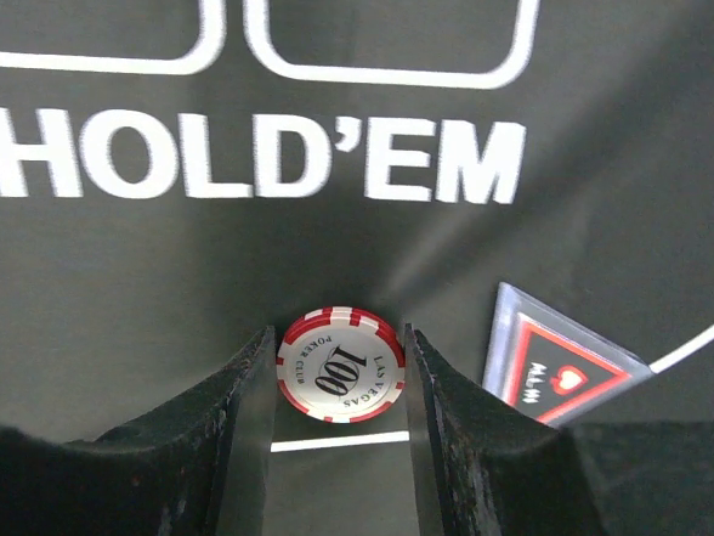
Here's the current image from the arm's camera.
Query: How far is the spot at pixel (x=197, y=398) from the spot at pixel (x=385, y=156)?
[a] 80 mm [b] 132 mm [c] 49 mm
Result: a
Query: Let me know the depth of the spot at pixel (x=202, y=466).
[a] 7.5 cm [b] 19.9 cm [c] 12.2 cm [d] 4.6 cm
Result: a
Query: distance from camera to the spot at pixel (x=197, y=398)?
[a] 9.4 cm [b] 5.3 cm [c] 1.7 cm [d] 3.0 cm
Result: a
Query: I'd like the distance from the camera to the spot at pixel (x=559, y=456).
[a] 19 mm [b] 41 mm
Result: b
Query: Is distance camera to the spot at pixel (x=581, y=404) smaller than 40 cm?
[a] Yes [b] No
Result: a
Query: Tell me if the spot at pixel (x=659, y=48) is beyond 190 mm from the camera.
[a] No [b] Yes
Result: a
